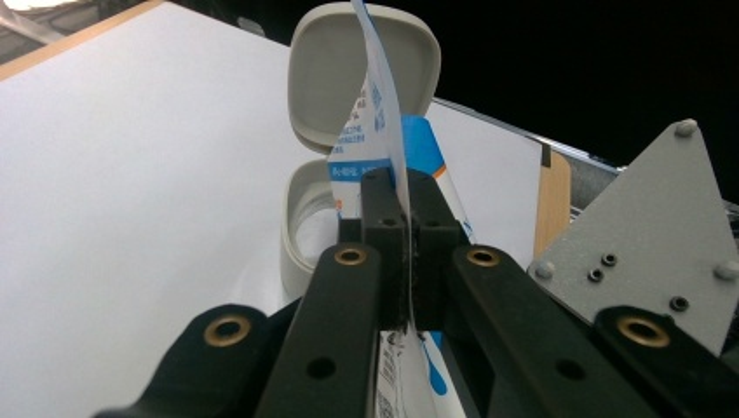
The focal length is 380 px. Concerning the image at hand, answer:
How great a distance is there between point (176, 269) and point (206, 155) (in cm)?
11.5

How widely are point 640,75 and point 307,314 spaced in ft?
4.934

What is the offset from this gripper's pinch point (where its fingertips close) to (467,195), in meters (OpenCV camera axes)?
(0.085, -0.015, 0.256)

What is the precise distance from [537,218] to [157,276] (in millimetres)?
334

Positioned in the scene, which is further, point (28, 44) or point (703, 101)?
point (28, 44)

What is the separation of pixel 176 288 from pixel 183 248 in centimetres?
3.2

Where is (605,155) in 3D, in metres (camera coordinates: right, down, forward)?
(0.930, -0.210, 1.481)

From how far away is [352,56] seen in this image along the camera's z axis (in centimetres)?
18.2

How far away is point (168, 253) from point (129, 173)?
0.088m

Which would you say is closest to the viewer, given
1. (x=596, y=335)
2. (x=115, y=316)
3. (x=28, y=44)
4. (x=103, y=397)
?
(x=596, y=335)

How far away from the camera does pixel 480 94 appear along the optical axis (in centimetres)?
139.7

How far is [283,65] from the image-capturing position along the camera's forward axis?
449mm

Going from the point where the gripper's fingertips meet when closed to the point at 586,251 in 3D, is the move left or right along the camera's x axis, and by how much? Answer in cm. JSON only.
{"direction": "right", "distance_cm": 6.2}

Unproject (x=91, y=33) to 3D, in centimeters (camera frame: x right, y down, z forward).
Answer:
(-31.0, -19.5, 41.8)

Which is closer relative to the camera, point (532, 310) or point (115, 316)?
point (532, 310)

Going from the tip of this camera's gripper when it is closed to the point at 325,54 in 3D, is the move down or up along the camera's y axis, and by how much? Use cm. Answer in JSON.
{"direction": "up", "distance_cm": 7.5}

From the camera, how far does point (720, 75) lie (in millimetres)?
1124

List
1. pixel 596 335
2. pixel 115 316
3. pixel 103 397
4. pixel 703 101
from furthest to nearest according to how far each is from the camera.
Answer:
1. pixel 703 101
2. pixel 115 316
3. pixel 103 397
4. pixel 596 335

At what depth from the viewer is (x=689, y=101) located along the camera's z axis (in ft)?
4.016

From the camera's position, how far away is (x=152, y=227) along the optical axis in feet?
0.916

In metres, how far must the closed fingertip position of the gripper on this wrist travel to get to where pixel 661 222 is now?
0.085

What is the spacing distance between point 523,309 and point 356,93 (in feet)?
0.521

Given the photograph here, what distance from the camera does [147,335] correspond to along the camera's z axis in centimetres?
23.2

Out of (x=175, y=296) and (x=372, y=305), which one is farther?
(x=175, y=296)

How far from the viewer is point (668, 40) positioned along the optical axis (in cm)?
109.0

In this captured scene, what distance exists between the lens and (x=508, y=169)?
0.406 metres

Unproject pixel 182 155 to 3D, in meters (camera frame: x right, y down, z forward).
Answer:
(-0.163, -0.046, 0.328)
